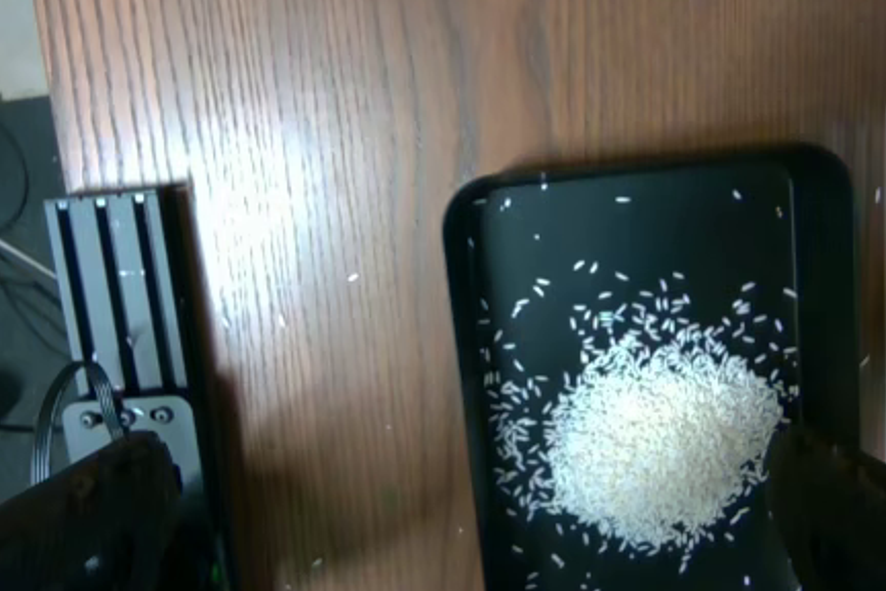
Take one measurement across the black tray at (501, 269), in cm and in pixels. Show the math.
Real size ~ 19.8 cm
Edge pixels: (464, 400), (855, 365)
Apparent size = sqrt((855 - 464)**2 + (400 - 365)**2) = 393 px
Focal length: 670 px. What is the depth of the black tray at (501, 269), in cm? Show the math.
Depth = focal length * real size / apparent size = 670 * 19.8 / 393 = 33.8 cm
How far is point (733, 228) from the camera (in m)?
0.34
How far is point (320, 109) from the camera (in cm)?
34.4
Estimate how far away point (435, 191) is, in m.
0.35
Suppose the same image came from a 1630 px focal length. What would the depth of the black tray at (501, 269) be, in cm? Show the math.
Depth = focal length * real size / apparent size = 1630 * 19.8 / 393 = 82.1 cm
